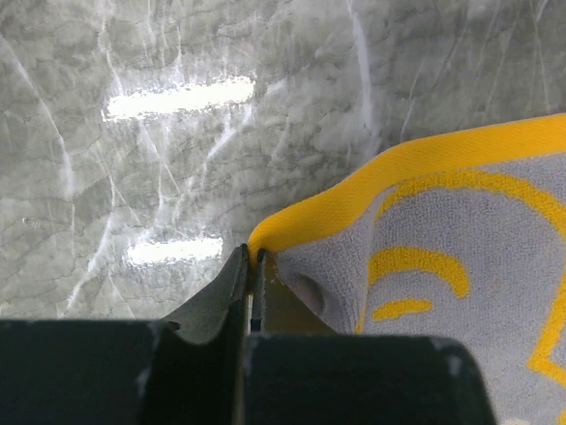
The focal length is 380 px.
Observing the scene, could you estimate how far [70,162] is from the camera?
151 millimetres

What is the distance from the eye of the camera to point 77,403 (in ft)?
0.097

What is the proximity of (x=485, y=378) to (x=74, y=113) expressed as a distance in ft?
0.696

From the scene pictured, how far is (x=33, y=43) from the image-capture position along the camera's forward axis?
13.8 cm

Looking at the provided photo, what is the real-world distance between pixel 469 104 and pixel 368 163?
4.3cm

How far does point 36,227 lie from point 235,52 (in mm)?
114

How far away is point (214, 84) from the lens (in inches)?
5.58

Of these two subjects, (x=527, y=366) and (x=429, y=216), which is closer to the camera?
(x=429, y=216)

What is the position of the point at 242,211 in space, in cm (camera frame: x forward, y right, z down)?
(15.7, -1.7, 0.0)

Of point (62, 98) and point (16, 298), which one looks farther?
point (16, 298)

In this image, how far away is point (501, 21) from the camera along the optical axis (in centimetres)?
13.5

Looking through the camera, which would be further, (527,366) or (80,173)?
(527,366)

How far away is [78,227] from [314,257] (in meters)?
0.102

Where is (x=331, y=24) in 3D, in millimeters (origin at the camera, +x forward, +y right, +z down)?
(135, 17, -67)

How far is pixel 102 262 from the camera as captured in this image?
0.165 m

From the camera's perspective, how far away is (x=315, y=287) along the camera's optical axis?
0.527ft

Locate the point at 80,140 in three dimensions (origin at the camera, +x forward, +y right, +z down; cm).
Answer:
(14.9, -8.1, -2.9)

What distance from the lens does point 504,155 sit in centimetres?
14.6

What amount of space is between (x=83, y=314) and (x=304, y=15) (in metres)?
0.160

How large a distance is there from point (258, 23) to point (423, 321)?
0.460 feet

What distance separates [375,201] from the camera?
15.1 cm
